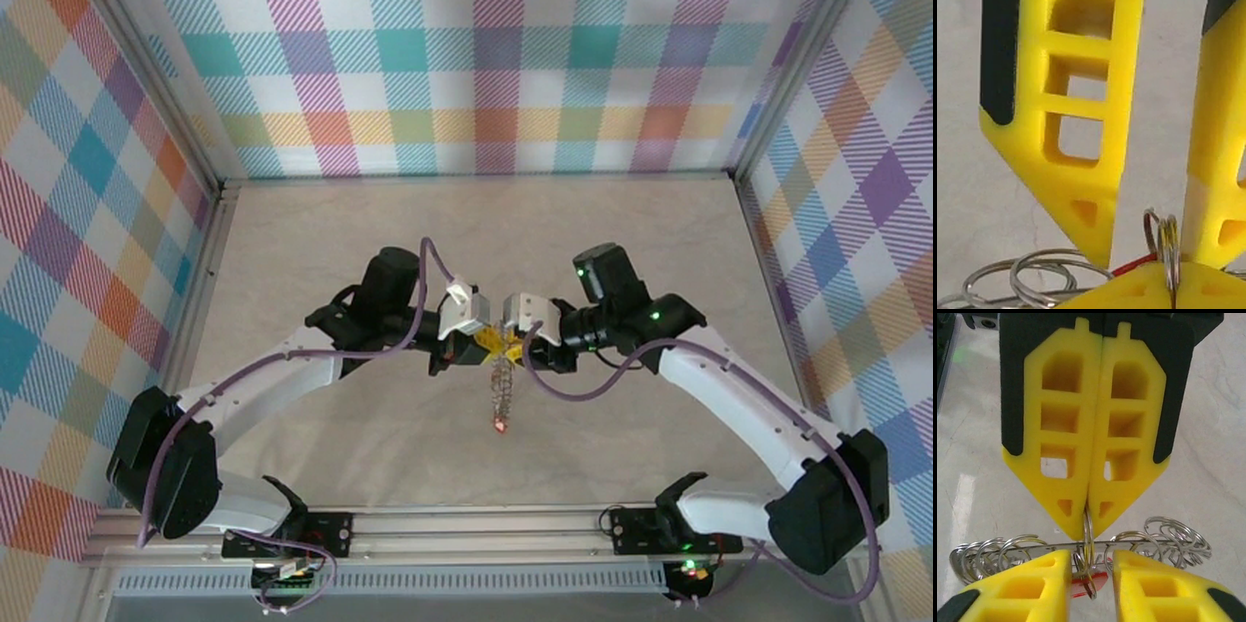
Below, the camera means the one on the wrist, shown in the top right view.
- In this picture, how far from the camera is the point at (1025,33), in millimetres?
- approx. 84 mm
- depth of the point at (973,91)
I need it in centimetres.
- approx. 42.1 cm
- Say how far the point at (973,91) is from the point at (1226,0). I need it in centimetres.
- approx. 33.9 cm
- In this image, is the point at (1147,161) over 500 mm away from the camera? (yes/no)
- no
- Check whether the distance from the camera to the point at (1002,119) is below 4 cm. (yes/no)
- no
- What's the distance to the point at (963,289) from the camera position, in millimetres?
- approx. 297 mm
